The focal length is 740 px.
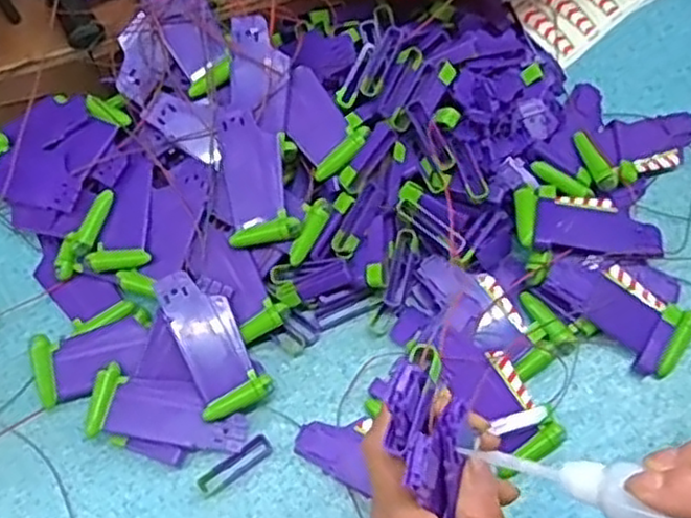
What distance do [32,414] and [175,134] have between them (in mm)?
191

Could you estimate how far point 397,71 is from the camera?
1.522 ft

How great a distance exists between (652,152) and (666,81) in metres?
0.072

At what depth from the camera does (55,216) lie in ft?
1.504

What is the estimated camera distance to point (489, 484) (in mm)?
321

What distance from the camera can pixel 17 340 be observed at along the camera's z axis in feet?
1.495

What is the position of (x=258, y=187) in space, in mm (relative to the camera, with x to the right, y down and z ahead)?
(-53, -44, 455)

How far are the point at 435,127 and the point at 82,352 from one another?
0.253 metres

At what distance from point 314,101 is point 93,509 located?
0.898 ft

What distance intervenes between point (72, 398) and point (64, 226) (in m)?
0.107

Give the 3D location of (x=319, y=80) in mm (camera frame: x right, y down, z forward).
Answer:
(-17, -114, 475)

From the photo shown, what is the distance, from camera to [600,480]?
28.0cm

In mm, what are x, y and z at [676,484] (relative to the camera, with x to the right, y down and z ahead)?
(112, 76, 253)

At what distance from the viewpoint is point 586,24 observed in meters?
0.535

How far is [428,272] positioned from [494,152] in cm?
8.7

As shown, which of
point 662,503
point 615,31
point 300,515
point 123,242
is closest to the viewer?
point 662,503

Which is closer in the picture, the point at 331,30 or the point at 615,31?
the point at 331,30

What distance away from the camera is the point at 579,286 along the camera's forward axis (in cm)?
44.1

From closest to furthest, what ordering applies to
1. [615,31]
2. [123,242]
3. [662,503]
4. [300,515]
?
[662,503] < [300,515] < [123,242] < [615,31]

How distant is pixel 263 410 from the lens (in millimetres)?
435

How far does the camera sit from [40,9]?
19.01 inches

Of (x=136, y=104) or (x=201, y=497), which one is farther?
(x=136, y=104)
